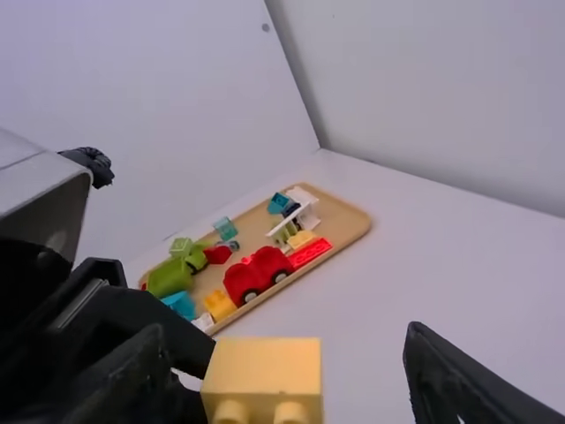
nearer the camera, point (425, 155) or point (440, 300): point (440, 300)
distance camera to point (143, 299): 0.123 m
shallower of point (387, 16) and point (139, 113): point (387, 16)
depth reading for point (493, 402): 0.056 m
